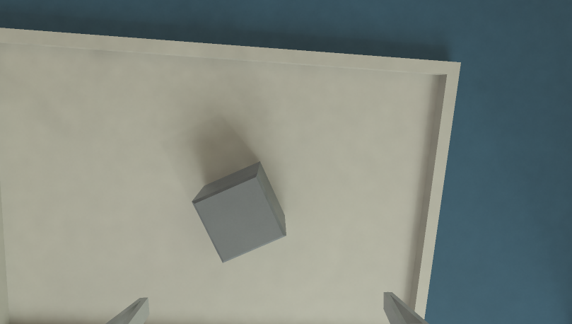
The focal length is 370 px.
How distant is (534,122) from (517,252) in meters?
0.09

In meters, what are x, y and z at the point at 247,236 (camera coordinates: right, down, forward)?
(-0.021, 0.041, 0.204)

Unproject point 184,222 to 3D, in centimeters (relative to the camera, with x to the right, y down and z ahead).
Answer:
(-6.6, 3.9, 24.2)

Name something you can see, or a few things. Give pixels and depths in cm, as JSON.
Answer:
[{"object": "block", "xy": [240, 212], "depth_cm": 20.2}, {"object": "tray", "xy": [187, 125], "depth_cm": 23.1}]

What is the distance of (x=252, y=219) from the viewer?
203mm

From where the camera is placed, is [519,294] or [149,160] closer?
[149,160]

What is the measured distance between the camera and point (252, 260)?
248mm

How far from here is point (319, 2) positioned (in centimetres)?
22.4

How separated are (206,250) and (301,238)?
0.06 m

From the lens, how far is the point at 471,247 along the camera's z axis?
0.835 ft

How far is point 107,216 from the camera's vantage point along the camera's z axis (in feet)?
0.79

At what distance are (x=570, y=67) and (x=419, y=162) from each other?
11.2 cm

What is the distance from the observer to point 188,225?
0.796 ft

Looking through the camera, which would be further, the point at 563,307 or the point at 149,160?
the point at 563,307

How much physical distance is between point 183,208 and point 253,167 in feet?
0.18

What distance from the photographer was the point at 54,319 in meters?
0.25

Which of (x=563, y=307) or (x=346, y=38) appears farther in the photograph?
(x=563, y=307)

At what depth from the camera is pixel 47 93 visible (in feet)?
0.74
